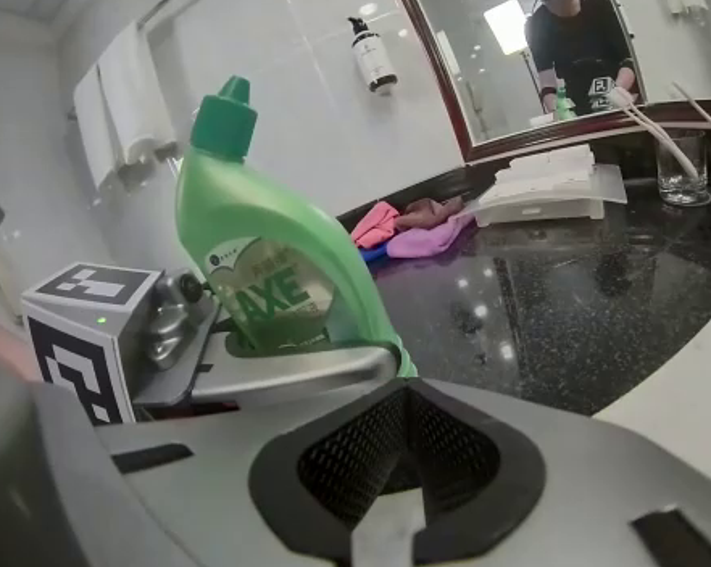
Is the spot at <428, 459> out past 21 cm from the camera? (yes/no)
No.

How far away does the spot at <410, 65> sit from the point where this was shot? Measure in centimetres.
About 40.8 cm.

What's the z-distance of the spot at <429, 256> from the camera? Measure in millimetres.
About 389 mm.

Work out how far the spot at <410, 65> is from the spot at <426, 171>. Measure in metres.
About 0.255 m.

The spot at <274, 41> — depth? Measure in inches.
About 16.3 in.

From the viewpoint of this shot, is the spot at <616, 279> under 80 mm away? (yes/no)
No.

